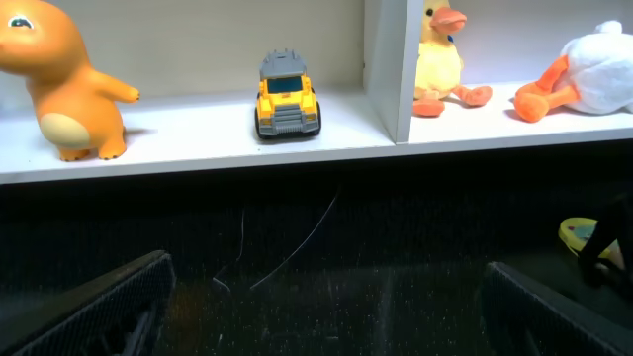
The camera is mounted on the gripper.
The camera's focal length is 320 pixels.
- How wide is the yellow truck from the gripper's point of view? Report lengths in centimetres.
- Approx. 5.5cm.
